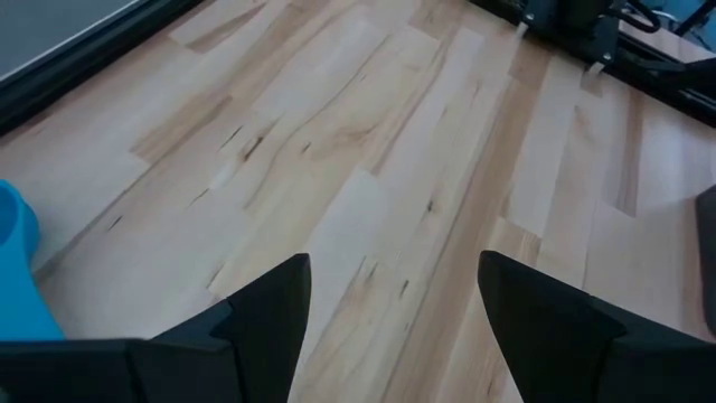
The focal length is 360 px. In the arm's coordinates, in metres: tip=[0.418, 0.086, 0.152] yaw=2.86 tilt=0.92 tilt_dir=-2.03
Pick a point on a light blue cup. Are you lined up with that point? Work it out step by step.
Light blue cup: pixel (28, 325)
Spot straight below the gripper: (324, 353)
Offset right in the image ~ -0.160 m
Offset up in the image ~ 0.003 m
Image right, in the arm's axes = (cos(yaw), sin(yaw)) = (cos(2.86), sin(2.86)) = (-0.961, 0.278)
Image up, in the arm's axes = (-sin(yaw), cos(yaw)) = (-0.278, -0.961)
Move = offset right * image right + offset up * image up = -0.160 * (-0.961, 0.278) + 0.003 * (-0.278, -0.961) = (0.153, -0.047) m
New position = tip + move = (0.418, 0.086) + (0.153, -0.047) = (0.571, 0.039) m
Length of the move = sqrt(0.153**2 + (-0.047)**2) = 0.160 m
Lined up (within 0.02 m)? 0.160 >= 0.02, so no
